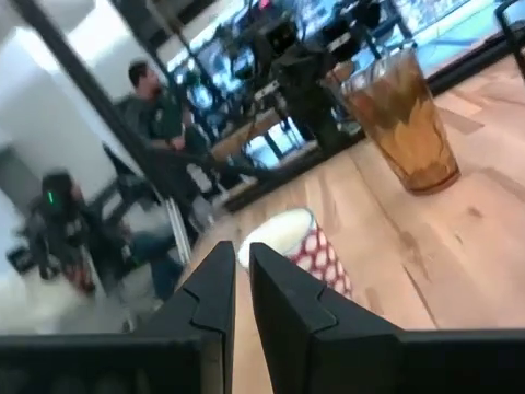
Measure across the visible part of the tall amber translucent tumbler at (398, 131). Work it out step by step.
True span ≈ 16.6 cm
Edges: (370, 65), (425, 194)
Apparent span = √((425 − 370)² + (194 − 65)²) = 140 px
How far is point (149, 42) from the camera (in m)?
4.649
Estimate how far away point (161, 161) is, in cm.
81.1
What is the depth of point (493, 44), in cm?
64.3
